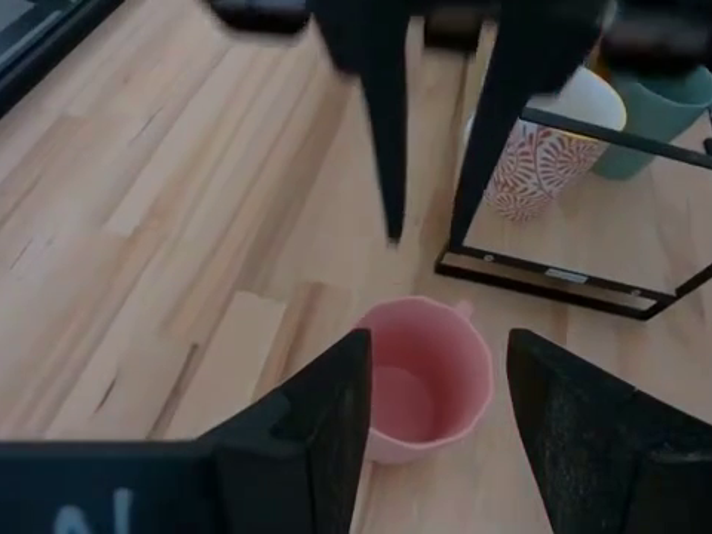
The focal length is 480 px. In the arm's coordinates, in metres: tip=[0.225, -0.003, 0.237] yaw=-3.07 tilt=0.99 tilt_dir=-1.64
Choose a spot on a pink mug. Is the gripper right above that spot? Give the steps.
Pink mug: at (432, 358)
Where the gripper would land: (343, 523)
Error right in the image ≈ 0.048 m
Error up in the image ≈ 0.095 m
Image right, in the arm's axes = (cos(yaw), sin(yaw)) = (cos(-3.07), sin(-3.07)) = (-0.997, -0.072)
Image up, in the arm's axes = (-sin(yaw), cos(yaw)) = (0.072, -0.997)
Move = error right × image right + error up × image up = 0.048 × (-0.997, -0.072) + 0.095 × (0.072, -0.997) = (-0.041, -0.098) m
Target = tip + move = (0.225, -0.003) + (-0.041, -0.098) = (0.184, -0.101) m
Distance to move = √((-0.041)² + (-0.098)²) = 0.106 m
Lined up (within 0.02 m)? 0.106 ≥ 0.02, so no
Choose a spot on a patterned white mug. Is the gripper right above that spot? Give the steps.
Patterned white mug: at (551, 156)
Where the gripper would land: (343, 523)
Error right in the image ≈ 0.115 m
Error up in the image ≈ 0.211 m
Image right, in the arm's axes = (cos(yaw), sin(yaw)) = (cos(-3.07), sin(-3.07)) = (-0.997, -0.072)
Image up, in the arm's axes = (-sin(yaw), cos(yaw)) = (0.072, -0.997)
Move = error right × image right + error up × image up = 0.115 × (-0.997, -0.072) + 0.211 × (0.072, -0.997) = (-0.099, -0.219) m
Target = tip + move = (0.225, -0.003) + (-0.099, -0.219) = (0.126, -0.222) m
Distance to move = √((-0.099)² + (-0.219)²) = 0.240 m
Lined up (within 0.02 m)? 0.240 ≥ 0.02, so no
